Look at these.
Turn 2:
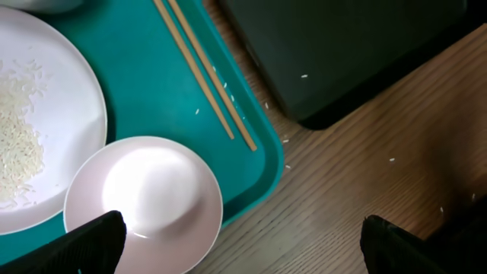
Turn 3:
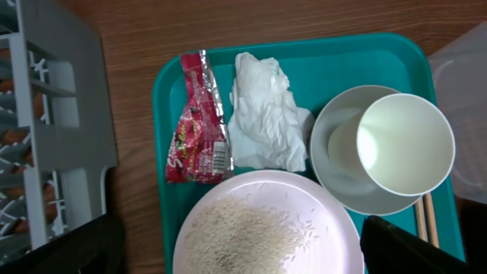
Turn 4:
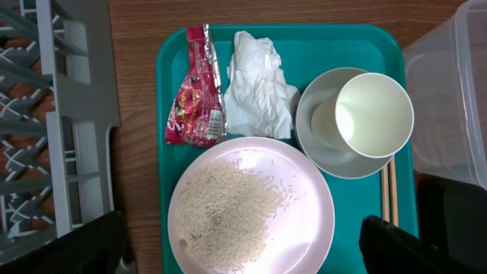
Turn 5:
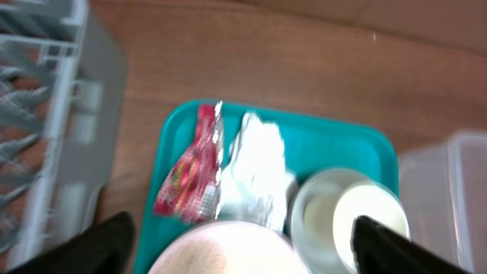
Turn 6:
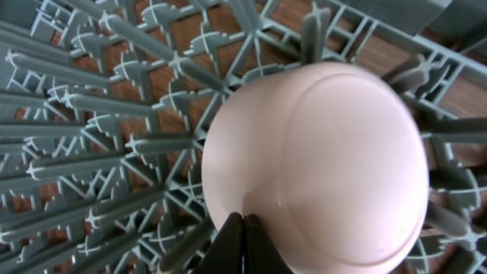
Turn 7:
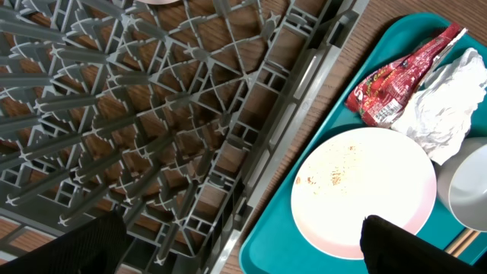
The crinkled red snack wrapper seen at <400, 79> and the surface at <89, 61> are 0.355 meters apart.
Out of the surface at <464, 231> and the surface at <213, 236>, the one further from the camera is the surface at <464, 231>.
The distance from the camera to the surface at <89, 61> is 0.271 meters.
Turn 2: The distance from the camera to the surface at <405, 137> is 0.283 meters.
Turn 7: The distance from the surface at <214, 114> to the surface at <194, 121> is 0.026 meters.
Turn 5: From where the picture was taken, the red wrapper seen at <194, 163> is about 0.278 meters away.
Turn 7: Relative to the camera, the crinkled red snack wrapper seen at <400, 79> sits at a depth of 0.289 meters.
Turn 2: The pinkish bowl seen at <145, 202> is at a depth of 0.233 meters.
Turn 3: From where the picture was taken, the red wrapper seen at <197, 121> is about 0.259 meters away.
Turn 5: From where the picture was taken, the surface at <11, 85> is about 0.272 meters away.
